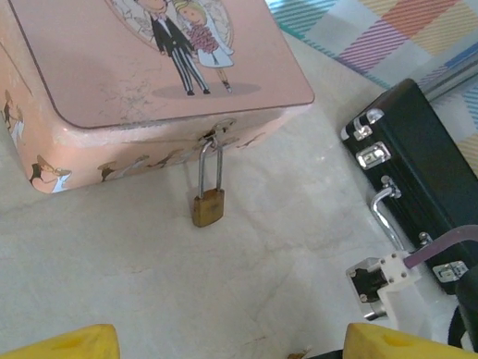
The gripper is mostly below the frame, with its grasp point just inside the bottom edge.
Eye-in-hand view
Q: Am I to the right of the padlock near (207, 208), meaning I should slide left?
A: yes
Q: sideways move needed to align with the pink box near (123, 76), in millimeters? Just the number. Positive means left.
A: 63
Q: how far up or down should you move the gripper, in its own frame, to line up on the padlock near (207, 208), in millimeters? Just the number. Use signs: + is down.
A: 62
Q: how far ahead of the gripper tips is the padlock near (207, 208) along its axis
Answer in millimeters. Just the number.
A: 204
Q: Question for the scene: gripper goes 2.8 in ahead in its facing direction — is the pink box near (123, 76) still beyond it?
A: yes
